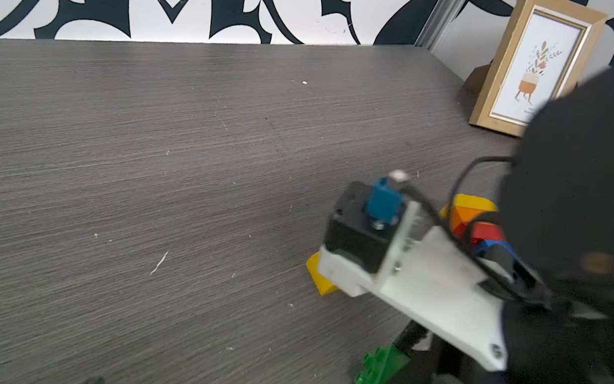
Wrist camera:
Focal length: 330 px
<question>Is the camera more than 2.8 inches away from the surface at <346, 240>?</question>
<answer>Yes.</answer>
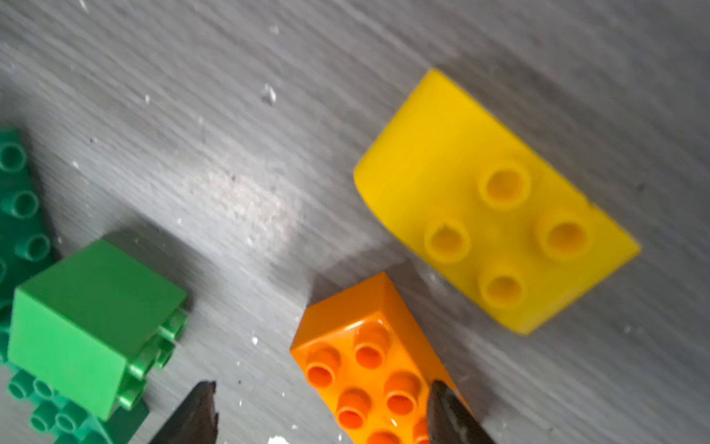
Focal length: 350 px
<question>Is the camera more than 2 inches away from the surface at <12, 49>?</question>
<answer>Yes.</answer>
